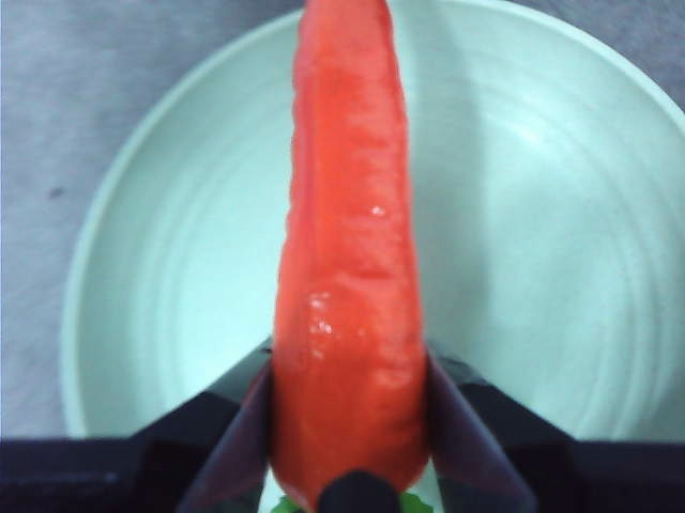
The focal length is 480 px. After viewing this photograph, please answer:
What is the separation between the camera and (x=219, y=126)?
0.188 meters

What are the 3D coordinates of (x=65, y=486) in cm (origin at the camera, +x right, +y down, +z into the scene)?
(-3.1, 2.5, 5.3)

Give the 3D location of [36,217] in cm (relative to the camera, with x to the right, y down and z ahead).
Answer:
(-13.0, -1.6, 20.1)

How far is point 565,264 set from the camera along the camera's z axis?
0.496ft

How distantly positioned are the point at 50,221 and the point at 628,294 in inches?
8.46

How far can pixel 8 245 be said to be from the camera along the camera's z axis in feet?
0.661

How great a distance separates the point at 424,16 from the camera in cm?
16.0

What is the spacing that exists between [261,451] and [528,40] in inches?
5.26

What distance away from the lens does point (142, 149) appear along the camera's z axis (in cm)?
19.1

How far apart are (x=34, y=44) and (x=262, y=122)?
124 mm

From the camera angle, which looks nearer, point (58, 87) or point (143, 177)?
point (143, 177)

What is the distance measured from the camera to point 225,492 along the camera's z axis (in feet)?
0.288

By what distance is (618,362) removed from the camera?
14.3cm

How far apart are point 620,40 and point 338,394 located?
15.1 centimetres

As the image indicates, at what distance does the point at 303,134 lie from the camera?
11.2 centimetres

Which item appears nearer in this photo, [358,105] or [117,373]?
[358,105]

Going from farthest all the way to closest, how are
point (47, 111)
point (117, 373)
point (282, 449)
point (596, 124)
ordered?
point (47, 111) > point (117, 373) > point (596, 124) > point (282, 449)
